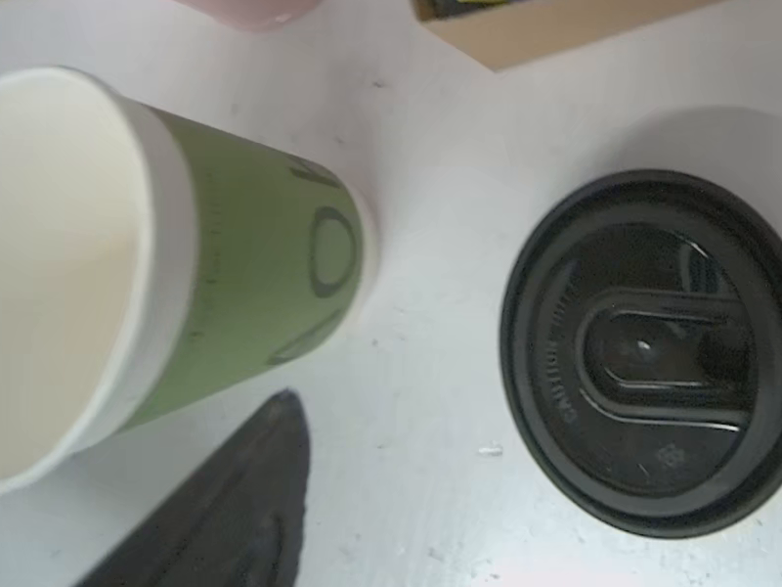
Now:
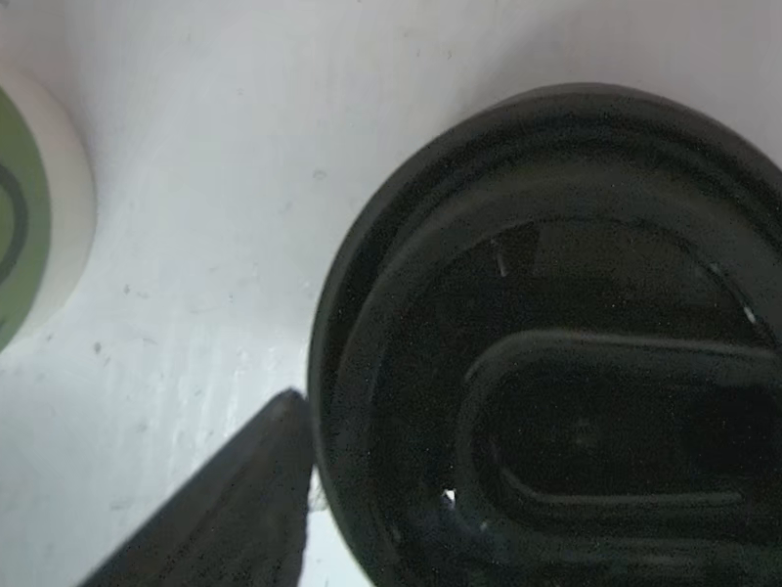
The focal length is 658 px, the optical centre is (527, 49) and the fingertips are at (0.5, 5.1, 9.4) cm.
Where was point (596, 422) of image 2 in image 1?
[648, 339]
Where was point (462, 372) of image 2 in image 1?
[578, 312]
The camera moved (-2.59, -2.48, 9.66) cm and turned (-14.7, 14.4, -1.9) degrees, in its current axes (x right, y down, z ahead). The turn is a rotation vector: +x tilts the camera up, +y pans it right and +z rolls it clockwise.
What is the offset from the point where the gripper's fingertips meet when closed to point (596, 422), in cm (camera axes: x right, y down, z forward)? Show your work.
Same point in image 1: (648, 339)
Lens distortion: small
Corrected for the turn = (648, 339) rotated by (14.7, -14.4, 1.9) degrees = (472, 152)
Disparity in y = 152 − 422 = -270 px
Pixels from centre = 152 − 49 = 103 px
Depth = (focal length × move down − pixels from centre × move ahead) ÷ disparity = (658 × (-2.48) − 103 × 9.66) ÷ (-270) = (-1631.84 − 994.98) ÷ (-270) = -2626.82 ÷ (-270) = 9.7 cm
Right of the camera ≈ 1.0 cm
Down from the camera ≈ 5.1 cm
Offset = (right, down, depth) − fingertips = (1.0, 5.1, 9.7) − (0.5, 5.1, 9.4) = (0.5, 0.0, 0.3) cm
Would the fingertips close on that exact spot? yes
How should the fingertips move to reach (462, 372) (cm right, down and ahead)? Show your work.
Same point in image 1: (578, 312)
Lens distortion: small
Corrected for the turn = (578, 312) rotated by (14.7, -14.4, 1.9) degrees = (407, 131)
Disparity in y = 131 − 372 = -241 px
Pixels from centre = 131 − 49 = 82 px
Depth = (focal length × move down − pixels from centre × move ahead) ÷ disparity = (658 × (-2.48) − 82 × 9.66) ÷ (-241) = (-1631.84 − 792.12) ÷ (-241) = -2423.96 ÷ (-241) = 10.1 cm
Right of the camera ≈ -1.0 cm
Down from the camera ≈ 4.6 cm
Offset = (right, down, depth) − fingertips = (-1.0, 4.6, 10.1) − (0.5, 5.1, 9.4) = (-1.5, -0.5, 0.7) cm
Would the fingertips close on that exact spot? maybe
